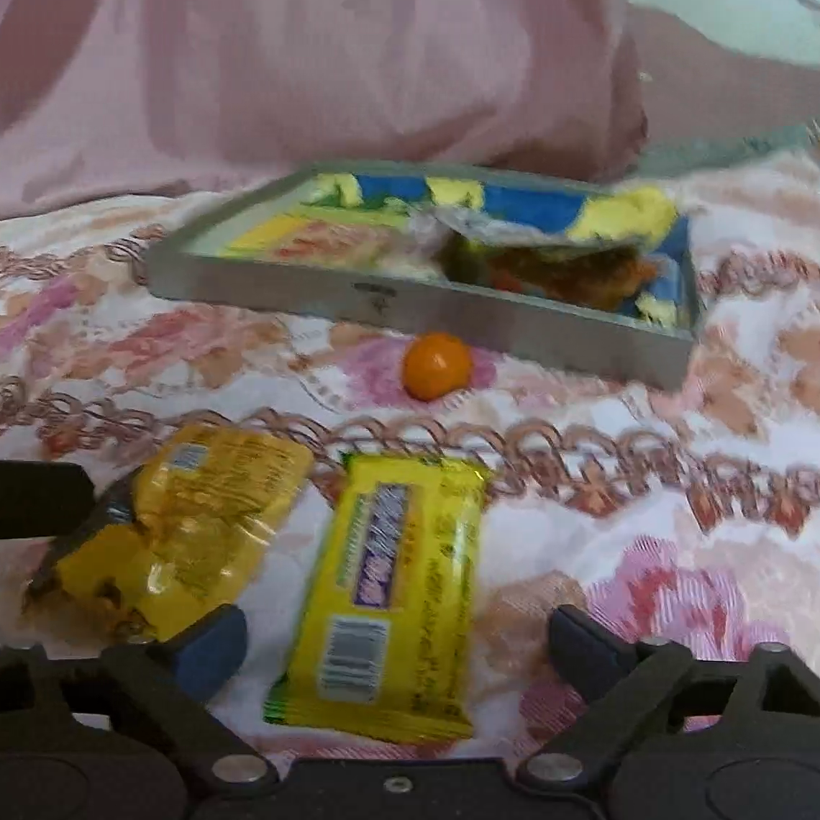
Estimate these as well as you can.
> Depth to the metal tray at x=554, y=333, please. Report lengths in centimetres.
~24.8 centimetres
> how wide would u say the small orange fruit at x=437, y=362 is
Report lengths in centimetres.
~3.2 centimetres
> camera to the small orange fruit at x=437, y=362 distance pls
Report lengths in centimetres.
~23.5 centimetres
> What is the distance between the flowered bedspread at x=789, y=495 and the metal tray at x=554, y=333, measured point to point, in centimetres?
~13.7 centimetres
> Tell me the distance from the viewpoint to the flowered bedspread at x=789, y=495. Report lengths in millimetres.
~193 millimetres
